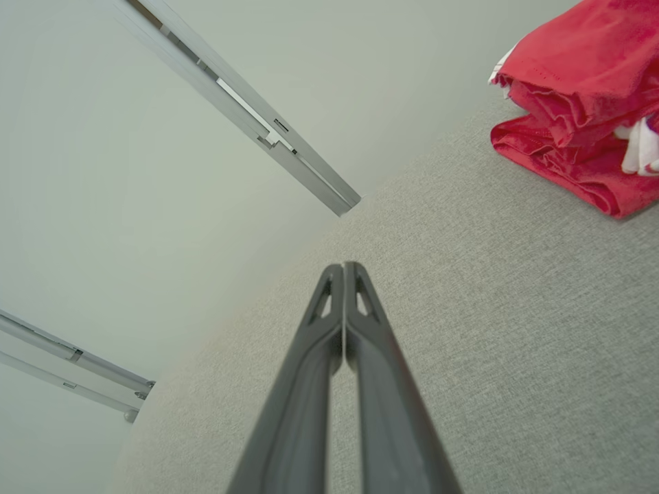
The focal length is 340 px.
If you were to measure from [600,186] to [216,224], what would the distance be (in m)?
0.782

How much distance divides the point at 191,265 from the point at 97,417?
639 mm

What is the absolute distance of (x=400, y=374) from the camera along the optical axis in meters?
0.068

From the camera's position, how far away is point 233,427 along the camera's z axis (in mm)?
351

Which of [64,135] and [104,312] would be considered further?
[104,312]

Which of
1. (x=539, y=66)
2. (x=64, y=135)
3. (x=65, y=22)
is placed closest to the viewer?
(x=539, y=66)

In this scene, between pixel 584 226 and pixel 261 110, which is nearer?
pixel 584 226

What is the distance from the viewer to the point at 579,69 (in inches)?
7.67

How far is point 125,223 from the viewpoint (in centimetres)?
84.5

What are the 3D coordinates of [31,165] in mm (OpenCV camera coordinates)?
(-675, -186, 754)

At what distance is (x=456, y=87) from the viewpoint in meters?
0.658

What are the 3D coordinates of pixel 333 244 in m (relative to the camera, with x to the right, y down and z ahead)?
(0.006, -0.003, 0.446)

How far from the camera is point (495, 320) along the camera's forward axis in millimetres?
213

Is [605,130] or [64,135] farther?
[64,135]

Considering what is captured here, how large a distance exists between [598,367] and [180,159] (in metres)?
0.787

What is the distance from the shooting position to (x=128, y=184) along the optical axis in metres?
0.783

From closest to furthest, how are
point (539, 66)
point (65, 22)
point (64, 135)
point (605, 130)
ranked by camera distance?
point (605, 130)
point (539, 66)
point (65, 22)
point (64, 135)

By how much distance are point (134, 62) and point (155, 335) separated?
2.633ft

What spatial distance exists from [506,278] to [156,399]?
24.70 inches

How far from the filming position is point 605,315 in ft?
0.561

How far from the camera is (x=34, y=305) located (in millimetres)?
1011

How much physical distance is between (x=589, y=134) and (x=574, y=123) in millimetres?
10

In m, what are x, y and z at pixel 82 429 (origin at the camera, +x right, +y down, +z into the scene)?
(-0.760, 0.562, 1.026)
